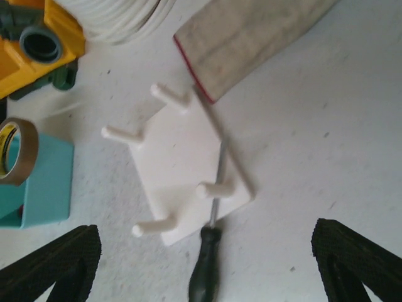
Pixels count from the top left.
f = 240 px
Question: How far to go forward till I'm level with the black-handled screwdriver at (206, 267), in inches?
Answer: around 3.8 inches

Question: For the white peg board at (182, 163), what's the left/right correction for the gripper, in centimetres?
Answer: left 2.4 centimetres

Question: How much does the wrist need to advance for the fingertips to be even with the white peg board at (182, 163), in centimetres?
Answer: around 18.3 centimetres

